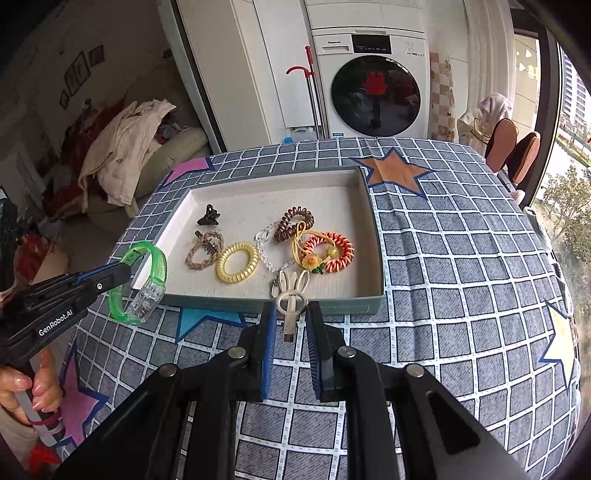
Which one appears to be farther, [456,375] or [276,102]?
[276,102]

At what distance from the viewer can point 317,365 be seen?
0.072m

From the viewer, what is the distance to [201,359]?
7.93 inches

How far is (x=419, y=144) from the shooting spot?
383 millimetres

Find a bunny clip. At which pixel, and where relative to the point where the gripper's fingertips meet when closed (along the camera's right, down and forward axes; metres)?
(292,295), offset (0.001, -0.011, 0.004)

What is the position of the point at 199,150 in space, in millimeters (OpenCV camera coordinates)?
(-477, -539, 1052)

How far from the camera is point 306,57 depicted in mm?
876

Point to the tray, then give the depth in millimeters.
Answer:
(375, 236), 224 millimeters

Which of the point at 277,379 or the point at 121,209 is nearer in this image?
the point at 277,379

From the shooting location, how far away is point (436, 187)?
296mm

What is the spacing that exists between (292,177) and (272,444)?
335 mm

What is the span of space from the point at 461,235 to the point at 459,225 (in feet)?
0.063

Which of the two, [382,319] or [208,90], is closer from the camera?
[382,319]

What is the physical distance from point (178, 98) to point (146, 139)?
326mm

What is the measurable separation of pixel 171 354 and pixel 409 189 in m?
0.389

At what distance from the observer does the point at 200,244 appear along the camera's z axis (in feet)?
0.976

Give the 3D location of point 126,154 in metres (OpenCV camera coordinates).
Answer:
(-0.810, -0.488, 0.842)

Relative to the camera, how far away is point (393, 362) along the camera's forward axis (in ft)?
0.544

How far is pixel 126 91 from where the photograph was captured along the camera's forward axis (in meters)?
1.126
